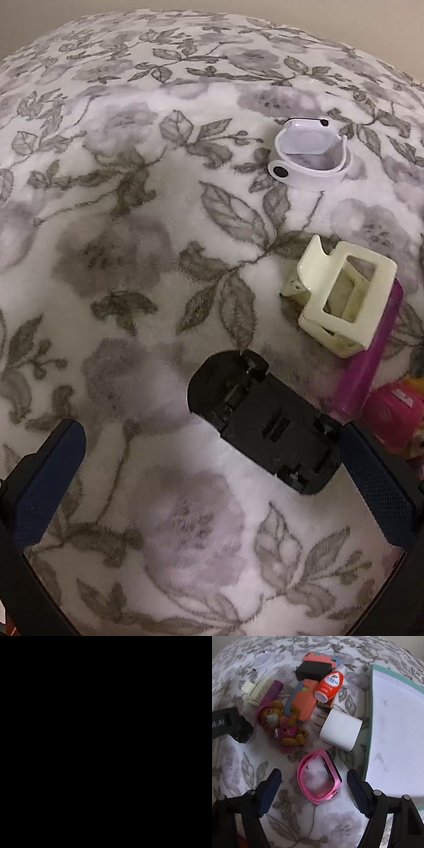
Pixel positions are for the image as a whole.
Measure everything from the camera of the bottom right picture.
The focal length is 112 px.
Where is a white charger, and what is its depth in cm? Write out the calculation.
Location: (340, 731)
Endpoints: (324, 722), (357, 737)
Span in the image = √((357 - 324)² + (737 - 722)²) = 36 px
Actual span ≈ 4.2 cm
Distance = focal length × actual span / span in the image = 112 × 4.2 / 36 = 13.1 cm
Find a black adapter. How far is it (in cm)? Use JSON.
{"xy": [312, 671], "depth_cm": 15.2}
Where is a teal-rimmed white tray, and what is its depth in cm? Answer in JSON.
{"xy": [408, 736], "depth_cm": 13.8}
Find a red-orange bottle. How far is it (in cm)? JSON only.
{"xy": [329, 685], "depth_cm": 13.3}
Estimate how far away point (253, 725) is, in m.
0.168
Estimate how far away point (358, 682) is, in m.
0.173
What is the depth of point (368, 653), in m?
0.193
